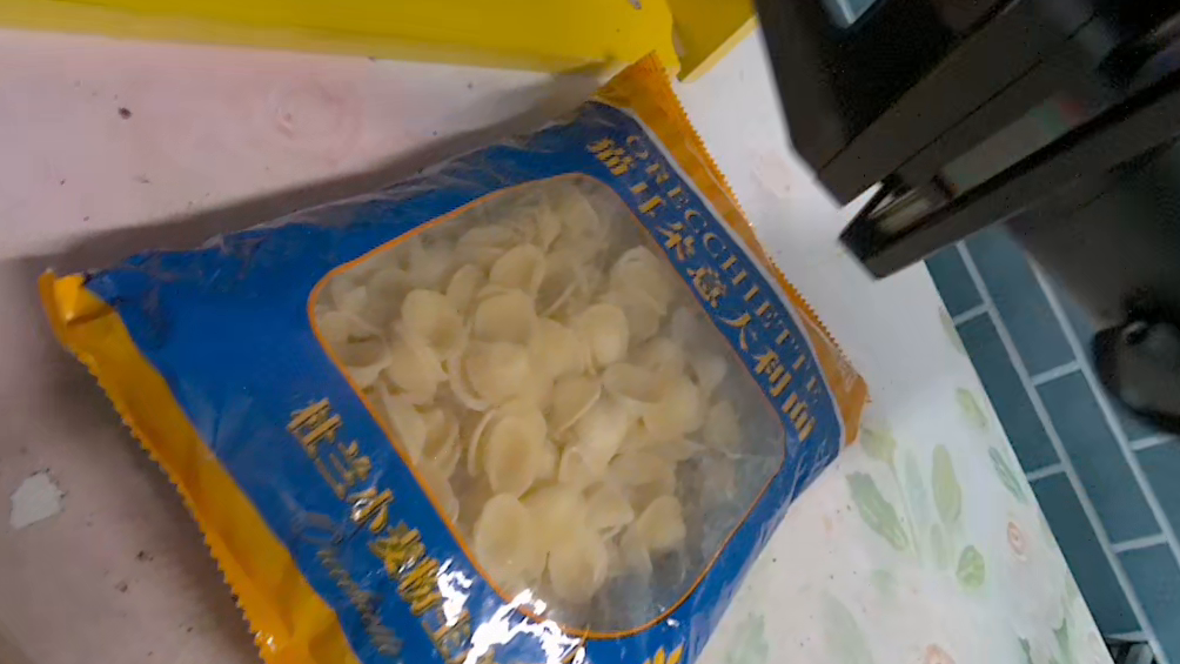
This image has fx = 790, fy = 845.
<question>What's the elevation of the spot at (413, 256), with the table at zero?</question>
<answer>4.2 cm.</answer>
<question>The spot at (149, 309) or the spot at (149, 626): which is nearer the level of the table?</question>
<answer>The spot at (149, 626).</answer>
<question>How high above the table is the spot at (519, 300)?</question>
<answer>4.3 cm.</answer>
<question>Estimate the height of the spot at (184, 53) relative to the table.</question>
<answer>0.0 cm.</answer>
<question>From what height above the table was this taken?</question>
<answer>21.4 cm.</answer>
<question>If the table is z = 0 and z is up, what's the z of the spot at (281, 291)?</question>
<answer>3.9 cm.</answer>
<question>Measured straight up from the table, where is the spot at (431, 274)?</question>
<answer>4.2 cm.</answer>
